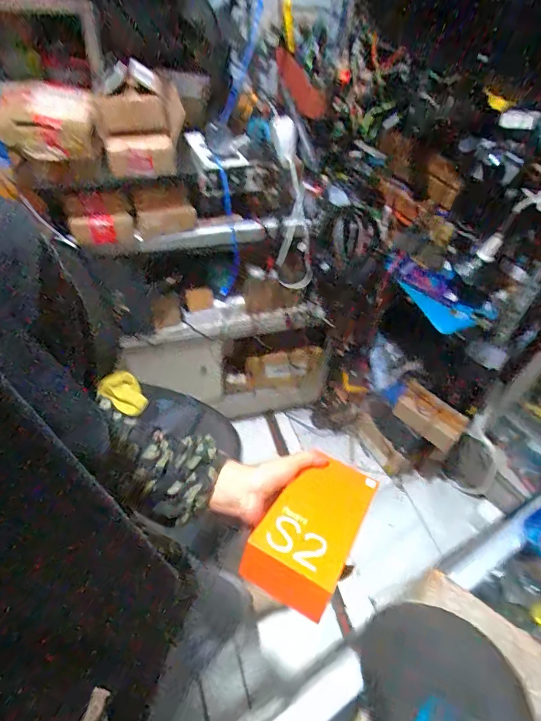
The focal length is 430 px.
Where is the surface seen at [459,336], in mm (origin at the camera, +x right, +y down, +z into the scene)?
(570, -72, 1288)

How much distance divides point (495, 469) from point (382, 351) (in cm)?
57.8

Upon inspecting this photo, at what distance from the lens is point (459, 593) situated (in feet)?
1.746

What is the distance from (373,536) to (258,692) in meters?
0.629

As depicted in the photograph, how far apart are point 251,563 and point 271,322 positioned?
3.361 ft

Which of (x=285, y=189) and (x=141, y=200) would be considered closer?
(x=141, y=200)

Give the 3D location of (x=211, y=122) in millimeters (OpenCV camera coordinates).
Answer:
(-138, -550, 986)

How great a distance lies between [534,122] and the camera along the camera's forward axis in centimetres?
82.9

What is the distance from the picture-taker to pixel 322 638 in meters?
1.182

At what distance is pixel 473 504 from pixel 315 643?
77.1 cm

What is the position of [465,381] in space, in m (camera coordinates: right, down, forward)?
(0.625, 0.067, 1.366)

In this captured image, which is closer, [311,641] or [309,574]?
[309,574]

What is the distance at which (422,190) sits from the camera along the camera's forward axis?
4.098 ft

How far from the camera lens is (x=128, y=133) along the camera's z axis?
0.845 metres

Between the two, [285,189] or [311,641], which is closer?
[285,189]

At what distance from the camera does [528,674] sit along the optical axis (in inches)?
18.95

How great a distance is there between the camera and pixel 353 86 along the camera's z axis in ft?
4.121

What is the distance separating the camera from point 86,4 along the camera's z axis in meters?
0.865

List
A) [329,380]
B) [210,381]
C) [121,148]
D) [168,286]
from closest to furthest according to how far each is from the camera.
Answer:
[121,148], [168,286], [210,381], [329,380]

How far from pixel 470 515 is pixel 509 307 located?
82.3cm

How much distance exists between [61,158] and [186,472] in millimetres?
708

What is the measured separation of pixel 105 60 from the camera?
0.890m

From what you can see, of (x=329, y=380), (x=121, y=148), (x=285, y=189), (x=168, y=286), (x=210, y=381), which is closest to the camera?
(x=121, y=148)
